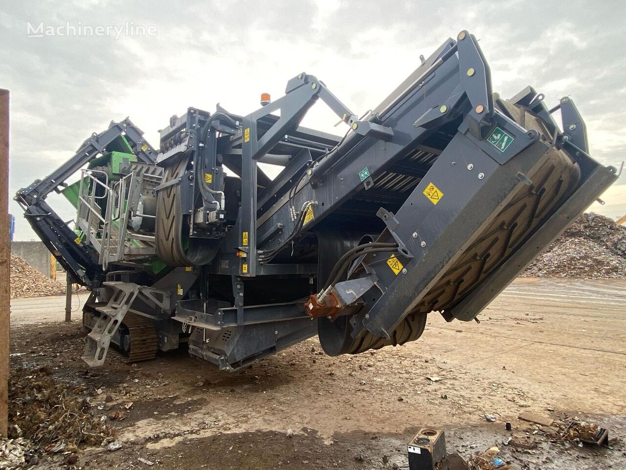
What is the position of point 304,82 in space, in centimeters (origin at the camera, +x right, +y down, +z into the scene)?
(-7, -133, 368)

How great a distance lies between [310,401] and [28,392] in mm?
2797

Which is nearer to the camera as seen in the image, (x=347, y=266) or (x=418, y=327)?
(x=347, y=266)

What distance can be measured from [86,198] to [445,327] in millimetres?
6797

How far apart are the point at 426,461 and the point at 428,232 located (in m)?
1.38

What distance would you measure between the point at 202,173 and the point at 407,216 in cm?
235

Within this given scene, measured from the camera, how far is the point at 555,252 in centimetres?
2109

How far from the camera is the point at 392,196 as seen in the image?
3.93 m

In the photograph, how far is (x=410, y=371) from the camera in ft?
17.1

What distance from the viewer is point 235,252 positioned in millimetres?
4305

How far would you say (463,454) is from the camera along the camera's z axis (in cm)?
312

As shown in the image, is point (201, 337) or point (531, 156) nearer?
point (531, 156)

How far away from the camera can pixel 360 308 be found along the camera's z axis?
126 inches

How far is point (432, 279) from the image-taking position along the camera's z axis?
2736 mm

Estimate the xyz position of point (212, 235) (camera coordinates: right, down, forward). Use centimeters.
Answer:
(-104, 1, 438)

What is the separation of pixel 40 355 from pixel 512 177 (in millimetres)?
6934

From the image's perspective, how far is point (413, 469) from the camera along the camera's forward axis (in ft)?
8.23

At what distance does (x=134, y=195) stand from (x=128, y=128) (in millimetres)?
3392

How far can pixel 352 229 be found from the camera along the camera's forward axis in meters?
4.48

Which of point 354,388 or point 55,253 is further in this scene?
point 55,253

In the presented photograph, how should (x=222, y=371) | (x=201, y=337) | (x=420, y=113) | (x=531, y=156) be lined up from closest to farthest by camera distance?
(x=531, y=156)
(x=420, y=113)
(x=201, y=337)
(x=222, y=371)

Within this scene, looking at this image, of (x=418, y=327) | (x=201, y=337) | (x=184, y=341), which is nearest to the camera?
(x=418, y=327)

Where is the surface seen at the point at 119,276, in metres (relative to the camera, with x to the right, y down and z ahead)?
(-3.08, 0.66, 6.70)
